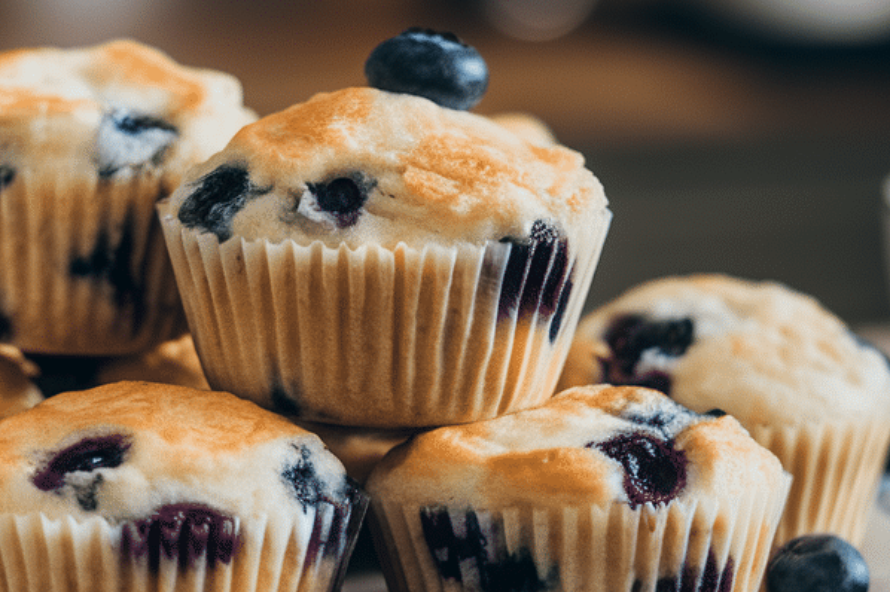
the blueberry muffin at <383, 259> z distance from camera	45 centimetres
the blueberry muffin at <383, 259> to the paper muffin liner at <381, 326> dist	1 centimetre
the paper muffin liner at <381, 326> observed depth	45 centimetres
point <506, 287> → point <429, 574> length	5 centimetres
point <34, 176> to point <718, 322> straight line	13 centimetres
point <506, 287> distance from viewpoint	46 centimetres
